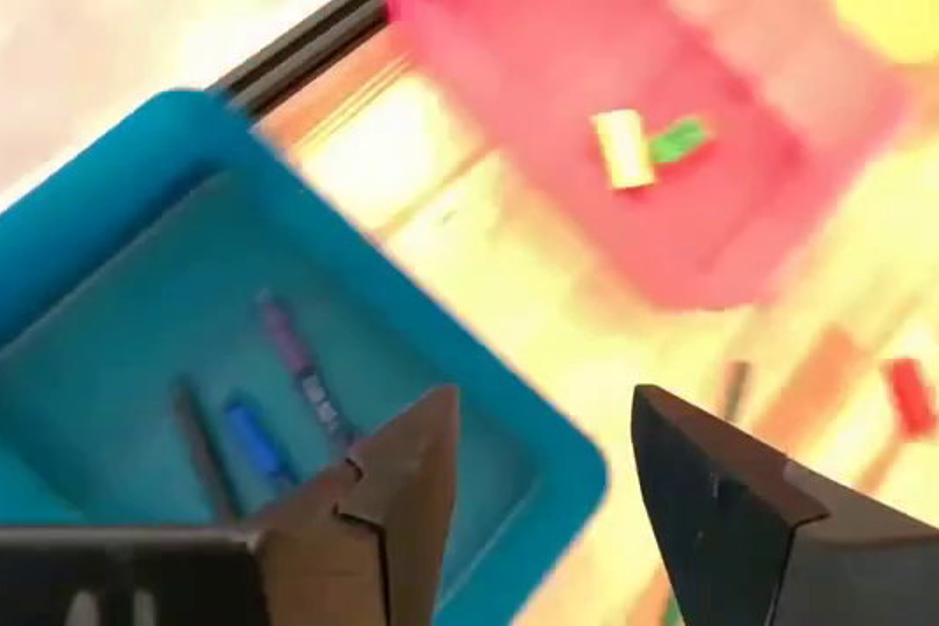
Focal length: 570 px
Suppose the yellow eraser was the goal and the gripper had been traveling to the right as the camera sees it. Has it overshot or stopped short? Answer: stopped short
Is it true that the part of the blue bin at (99, 289) is anywhere but the left half of the image? Answer: no
If this photo were flipped top to bottom, which half would the part of the blue bin at (99, 289) appear in, left or right? Answer: left
Compared with the spot now at the image centre, does the yellow eraser slip out of the picture earlier or later when the camera turns right? Answer: later
